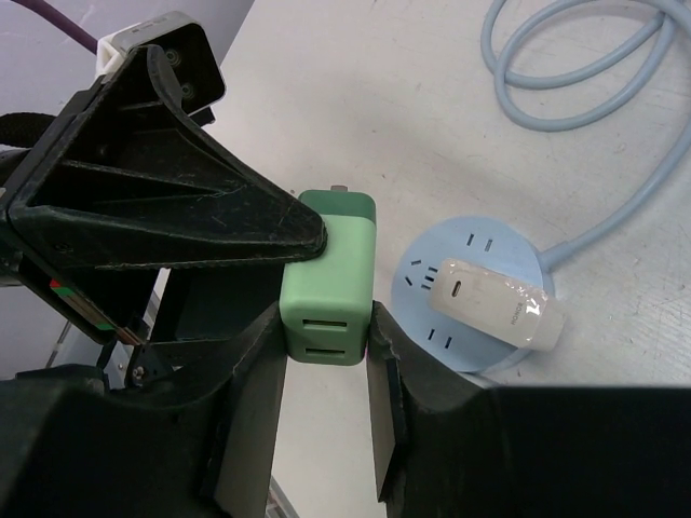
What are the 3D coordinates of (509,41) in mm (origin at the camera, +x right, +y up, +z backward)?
(120, 165, -309)

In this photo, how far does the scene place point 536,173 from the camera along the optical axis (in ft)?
0.934

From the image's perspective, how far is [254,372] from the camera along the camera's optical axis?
0.320 feet

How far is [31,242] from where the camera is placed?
115 mm

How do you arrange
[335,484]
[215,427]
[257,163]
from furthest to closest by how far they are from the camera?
[257,163] → [335,484] → [215,427]

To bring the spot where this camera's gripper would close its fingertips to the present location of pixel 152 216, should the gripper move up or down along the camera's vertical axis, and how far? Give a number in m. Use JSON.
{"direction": "up", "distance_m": 0.031}

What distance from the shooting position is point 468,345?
258 millimetres

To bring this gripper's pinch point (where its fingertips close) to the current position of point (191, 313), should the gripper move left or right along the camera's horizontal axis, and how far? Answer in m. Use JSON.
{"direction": "left", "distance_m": 0.054}

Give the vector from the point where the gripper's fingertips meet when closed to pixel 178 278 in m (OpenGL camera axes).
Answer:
(-0.064, 0.011, -0.027)

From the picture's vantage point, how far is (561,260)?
263 millimetres

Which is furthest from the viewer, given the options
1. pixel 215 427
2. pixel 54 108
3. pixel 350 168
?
pixel 54 108

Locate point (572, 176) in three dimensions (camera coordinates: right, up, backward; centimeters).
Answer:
(14.6, 5.7, -27.0)

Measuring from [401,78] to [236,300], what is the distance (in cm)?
29.0

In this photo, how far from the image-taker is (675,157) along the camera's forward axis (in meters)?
0.232

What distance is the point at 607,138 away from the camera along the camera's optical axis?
26.3cm

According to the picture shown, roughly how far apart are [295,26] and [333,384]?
40.2cm

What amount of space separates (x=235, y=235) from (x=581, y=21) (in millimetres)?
305

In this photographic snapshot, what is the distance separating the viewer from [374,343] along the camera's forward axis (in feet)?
0.388

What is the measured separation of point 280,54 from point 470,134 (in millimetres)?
282

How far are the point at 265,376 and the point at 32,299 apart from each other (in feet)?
2.201

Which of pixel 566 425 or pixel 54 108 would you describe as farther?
pixel 54 108

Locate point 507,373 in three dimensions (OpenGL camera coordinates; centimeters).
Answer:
(10.3, -6.9, -26.8)

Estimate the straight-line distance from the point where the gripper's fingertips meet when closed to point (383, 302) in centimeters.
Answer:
18.9

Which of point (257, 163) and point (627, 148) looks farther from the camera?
point (257, 163)

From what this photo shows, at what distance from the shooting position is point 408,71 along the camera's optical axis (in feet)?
1.215

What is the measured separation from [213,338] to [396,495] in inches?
3.82

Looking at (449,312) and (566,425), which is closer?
(566,425)
